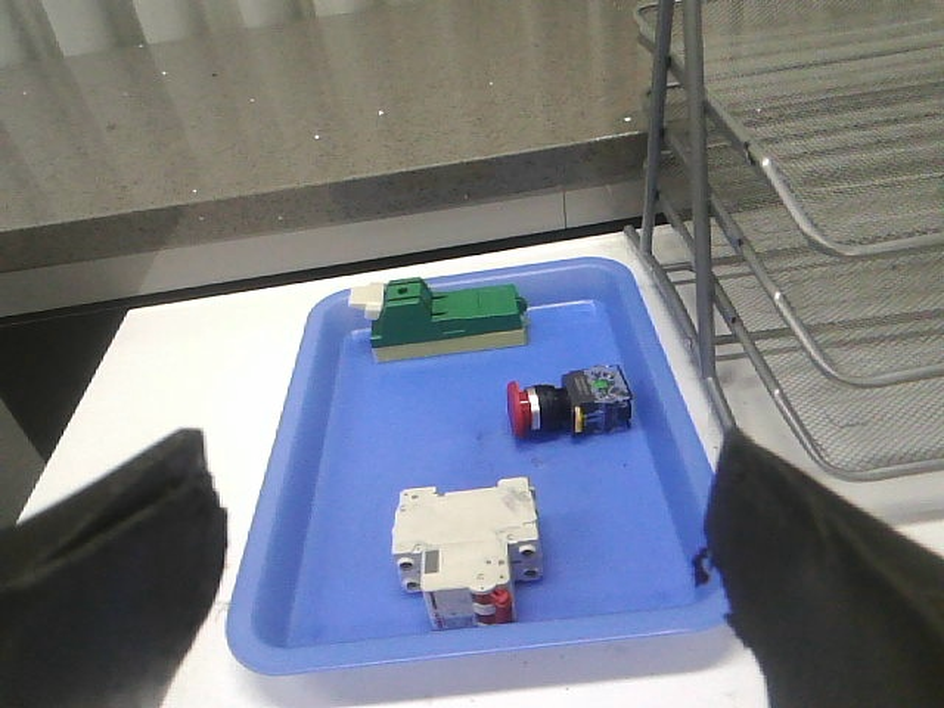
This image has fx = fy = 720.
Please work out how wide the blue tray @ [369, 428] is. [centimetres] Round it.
around 25 centimetres

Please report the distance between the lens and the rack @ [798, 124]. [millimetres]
around 440 millimetres

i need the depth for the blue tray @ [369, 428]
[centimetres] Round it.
around 50 centimetres

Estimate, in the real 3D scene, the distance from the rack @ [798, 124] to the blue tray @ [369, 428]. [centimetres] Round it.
around 34 centimetres

